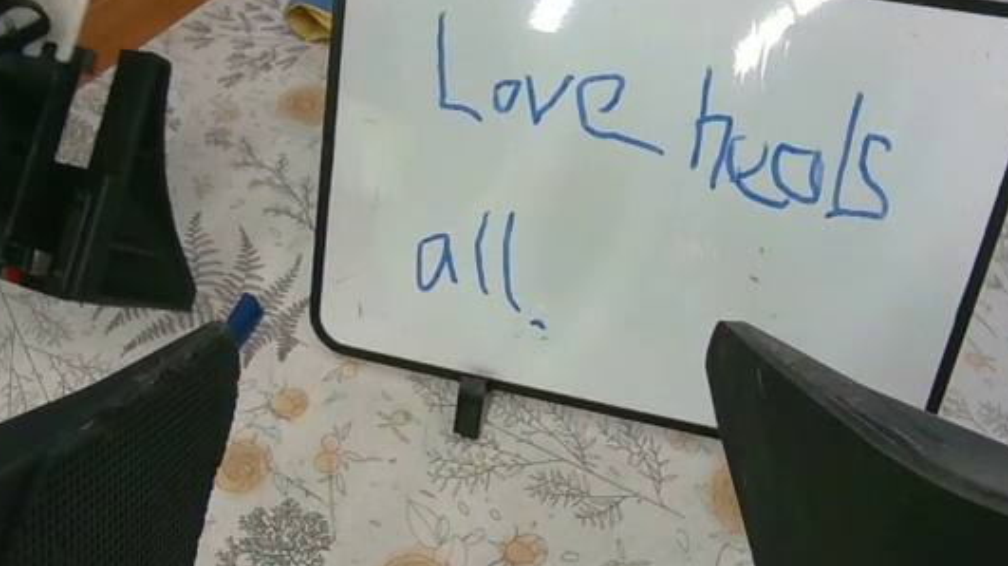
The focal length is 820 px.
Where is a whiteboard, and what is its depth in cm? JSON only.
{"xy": [653, 145], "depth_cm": 35.7}
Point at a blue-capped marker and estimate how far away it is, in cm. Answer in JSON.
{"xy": [251, 316], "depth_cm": 44.6}
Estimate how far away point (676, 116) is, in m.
0.35
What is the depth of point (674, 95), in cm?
35.0
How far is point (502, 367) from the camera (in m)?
0.40
